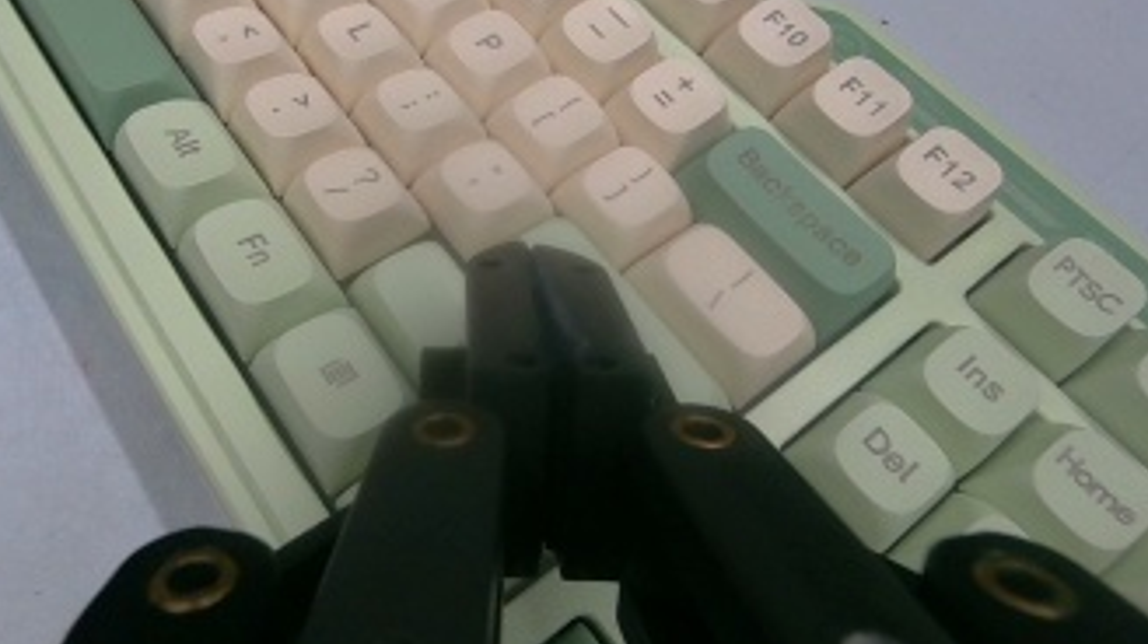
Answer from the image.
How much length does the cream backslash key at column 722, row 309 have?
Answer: Around 2.5 centimeters.
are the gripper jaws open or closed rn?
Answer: The jaws are closed, or very nearly so.
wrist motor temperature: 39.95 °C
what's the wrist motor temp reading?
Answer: The wrist motor temperature reads 39.95 °C.
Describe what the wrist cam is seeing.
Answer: A keyboard with cream and green keycaps lies at an angle on a pale grey-blue surface. A black two-jaw gripper with brass-coloured pivots reaches in from the bottom of the frame, in front of the keys. Part of the keyboard, including the Enter key area, is hidden behind the jaws.
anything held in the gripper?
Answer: Nothing visible between the jaws.
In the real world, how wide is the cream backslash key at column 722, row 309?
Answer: Around 1.7 centimeters.
